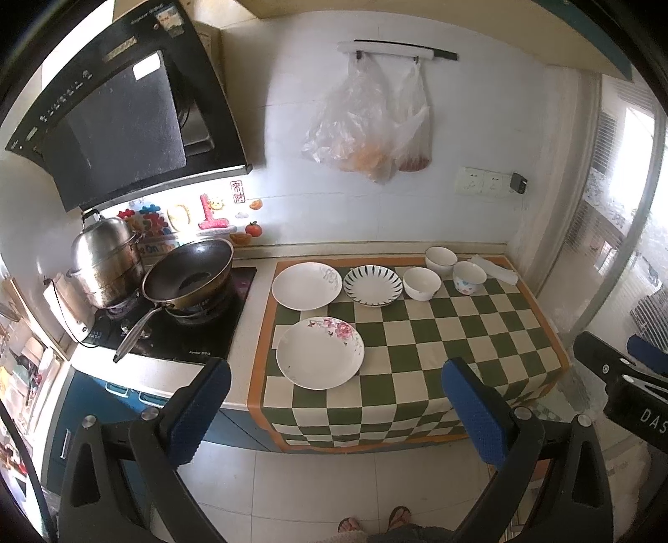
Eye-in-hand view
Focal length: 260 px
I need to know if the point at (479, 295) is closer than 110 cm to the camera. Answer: yes
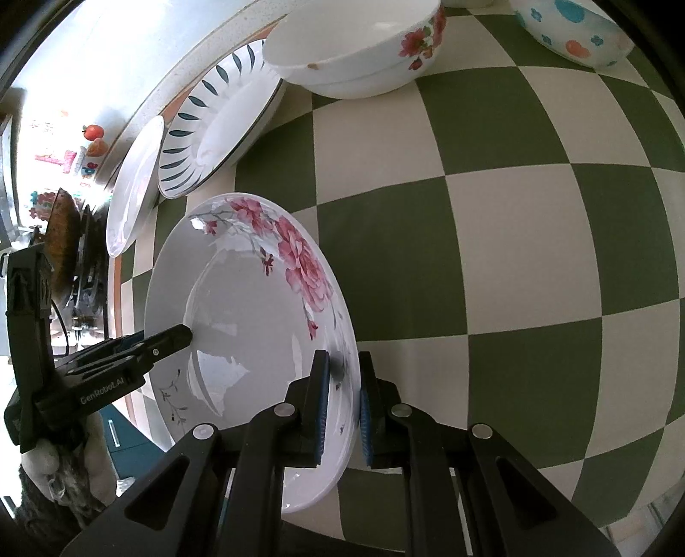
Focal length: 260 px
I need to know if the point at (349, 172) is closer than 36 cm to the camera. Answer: yes
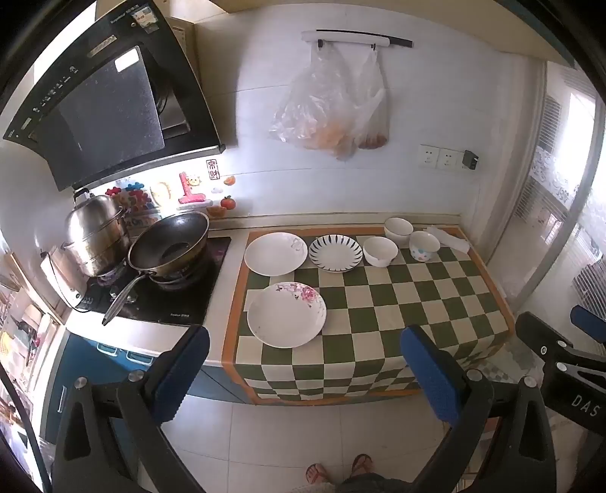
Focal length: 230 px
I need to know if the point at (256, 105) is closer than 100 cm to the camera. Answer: yes
